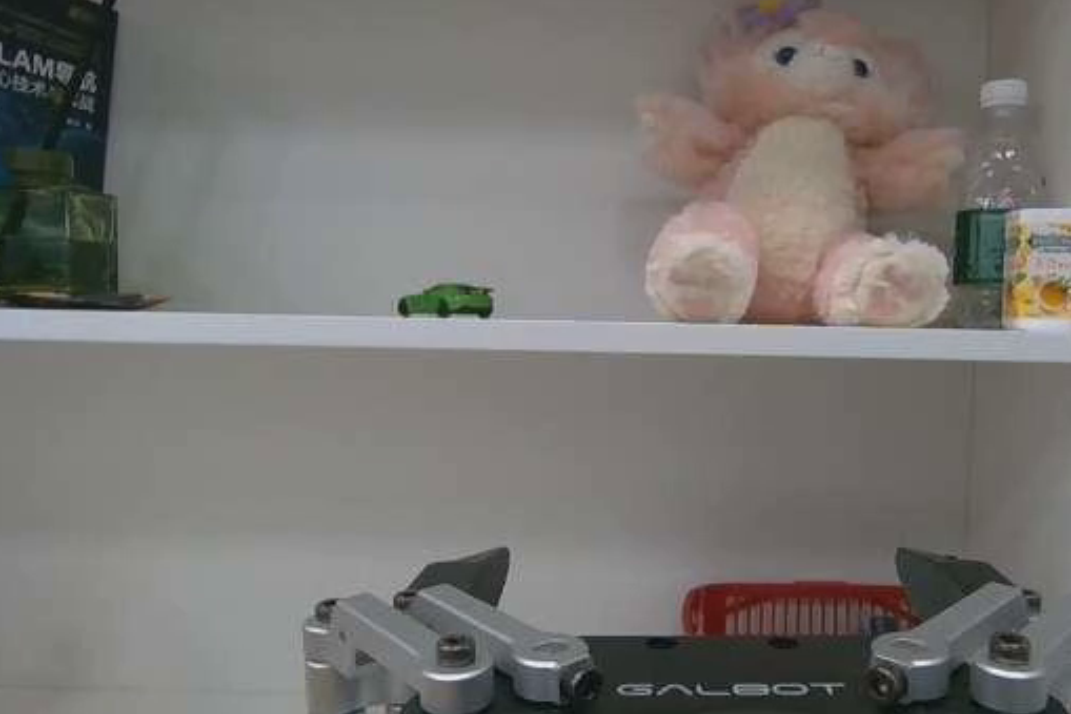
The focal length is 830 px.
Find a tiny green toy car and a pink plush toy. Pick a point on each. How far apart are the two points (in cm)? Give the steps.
Tiny green toy car: at (440, 300), depth ≈ 58.4 cm
Pink plush toy: at (806, 140), depth ≈ 60.8 cm
Offset across the image ≈ 28.8 cm
Depth offset = 60.8 - 58.4 = 2.4 cm
Total distance = √(offset across the image² + depth offset²) = √(28.8² + 2.4²) = 28.9 cm
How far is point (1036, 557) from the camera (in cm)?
60.8
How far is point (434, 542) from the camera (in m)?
0.748
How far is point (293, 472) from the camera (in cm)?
74.4
